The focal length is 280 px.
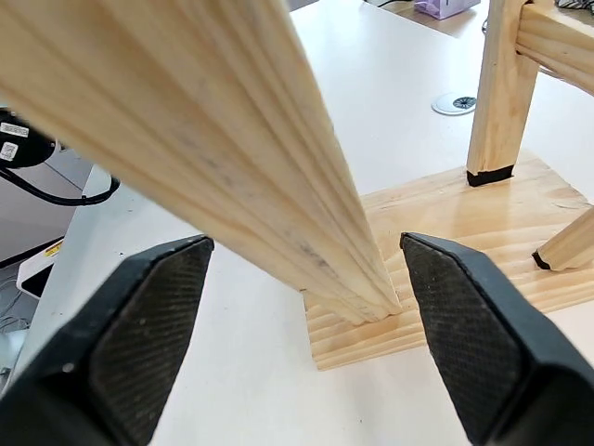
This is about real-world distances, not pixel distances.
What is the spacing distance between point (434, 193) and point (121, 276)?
0.848 feet

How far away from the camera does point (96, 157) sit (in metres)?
0.062

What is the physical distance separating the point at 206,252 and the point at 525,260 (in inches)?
8.50

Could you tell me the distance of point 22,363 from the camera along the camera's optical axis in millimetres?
278

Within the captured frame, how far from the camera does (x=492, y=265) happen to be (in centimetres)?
6.7

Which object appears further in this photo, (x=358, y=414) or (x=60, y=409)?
(x=358, y=414)

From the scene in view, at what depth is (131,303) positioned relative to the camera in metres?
0.058

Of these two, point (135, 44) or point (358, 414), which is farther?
point (358, 414)

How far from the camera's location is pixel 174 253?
0.245ft

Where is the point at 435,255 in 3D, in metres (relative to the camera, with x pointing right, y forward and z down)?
(0.036, 0.078, 0.007)

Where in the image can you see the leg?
(233,140)

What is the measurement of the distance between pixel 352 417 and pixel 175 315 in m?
0.158

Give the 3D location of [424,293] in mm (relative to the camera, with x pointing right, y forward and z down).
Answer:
(38, 89, 20)

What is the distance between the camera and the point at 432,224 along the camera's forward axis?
0.780ft

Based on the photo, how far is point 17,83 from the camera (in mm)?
51

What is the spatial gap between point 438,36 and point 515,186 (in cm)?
41.8

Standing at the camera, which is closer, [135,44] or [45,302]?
[135,44]

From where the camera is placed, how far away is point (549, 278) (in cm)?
18.8
